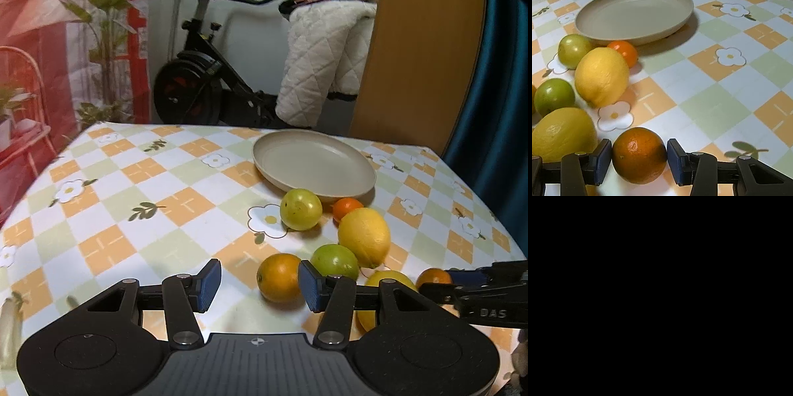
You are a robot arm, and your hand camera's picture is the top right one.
(1) How wide is the big yellow lemon at (601, 76) where the fingers would close on it? Use cm.
Solution: The width across the big yellow lemon at (601, 76) works out to 6 centimetres.
(2) I need the actual distance from the tabletop at (735, 94) to the big yellow lemon at (601, 76), not the on-screen one. Use cm.
Solution: The distance from the tabletop at (735, 94) to the big yellow lemon at (601, 76) is 14 centimetres.
